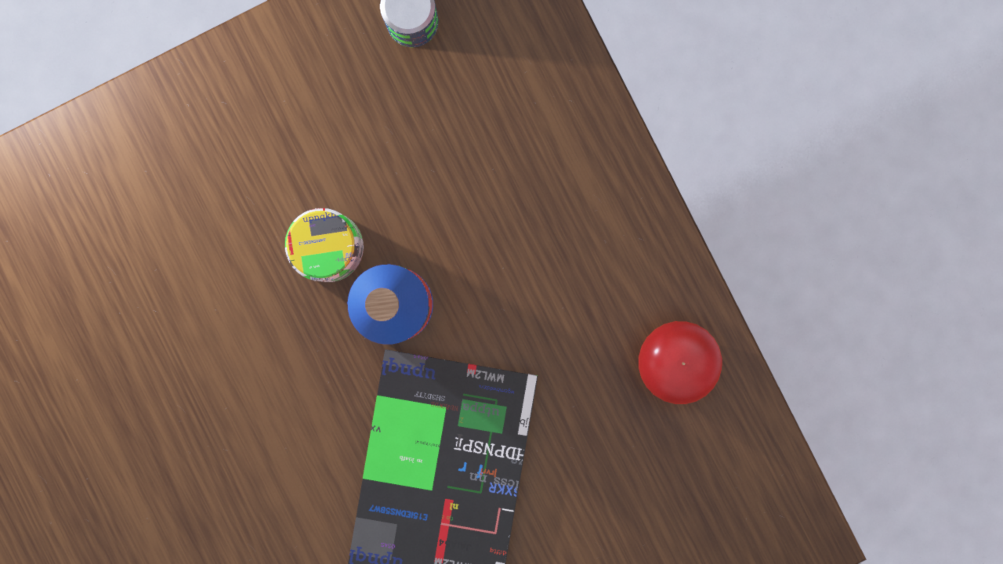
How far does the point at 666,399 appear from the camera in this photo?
2.411 metres

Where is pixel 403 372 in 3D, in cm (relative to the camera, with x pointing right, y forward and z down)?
(-9.9, 244.6, 9.2)

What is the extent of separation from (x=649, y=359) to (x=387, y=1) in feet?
1.445

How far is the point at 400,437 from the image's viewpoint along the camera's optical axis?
8.022ft

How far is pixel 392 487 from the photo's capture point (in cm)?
244.5

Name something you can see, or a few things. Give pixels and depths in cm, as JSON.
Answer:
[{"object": "jar", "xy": [324, 245], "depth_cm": 234.8}, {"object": "bottle", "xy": [389, 304], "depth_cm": 216.5}]

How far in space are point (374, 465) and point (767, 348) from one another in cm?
96.3

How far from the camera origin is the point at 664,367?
239.1 centimetres

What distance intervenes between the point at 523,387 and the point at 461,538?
16.6cm

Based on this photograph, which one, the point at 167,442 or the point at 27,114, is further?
the point at 27,114

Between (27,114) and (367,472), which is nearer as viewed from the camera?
(367,472)

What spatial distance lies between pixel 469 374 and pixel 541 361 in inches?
3.04

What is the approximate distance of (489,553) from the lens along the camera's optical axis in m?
2.444

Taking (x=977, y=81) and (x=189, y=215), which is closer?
(x=189, y=215)

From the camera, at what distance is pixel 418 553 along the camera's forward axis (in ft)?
8.018

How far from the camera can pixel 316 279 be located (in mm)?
2366

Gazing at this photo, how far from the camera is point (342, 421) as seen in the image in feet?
8.086

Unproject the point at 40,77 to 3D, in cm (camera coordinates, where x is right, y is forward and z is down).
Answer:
(-62.8, 327.1, -27.8)
